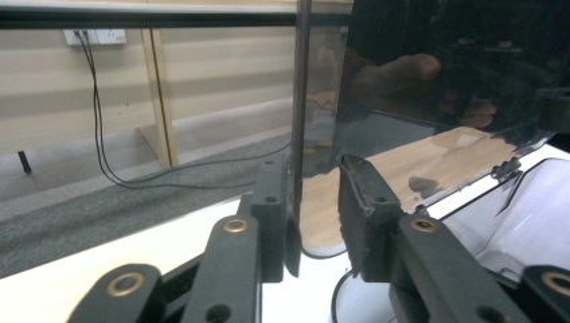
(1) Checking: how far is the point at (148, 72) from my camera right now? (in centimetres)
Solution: Roughly 112.7 cm.
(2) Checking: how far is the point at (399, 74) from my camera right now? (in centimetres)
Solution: Roughly 10.4 cm.
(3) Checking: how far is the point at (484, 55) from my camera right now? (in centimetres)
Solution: Roughly 13.8 cm.
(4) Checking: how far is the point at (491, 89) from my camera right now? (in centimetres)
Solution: Roughly 16.2 cm.
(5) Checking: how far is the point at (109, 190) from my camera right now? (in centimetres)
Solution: Roughly 123.3 cm.
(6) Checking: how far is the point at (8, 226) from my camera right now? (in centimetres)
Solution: Roughly 104.0 cm.
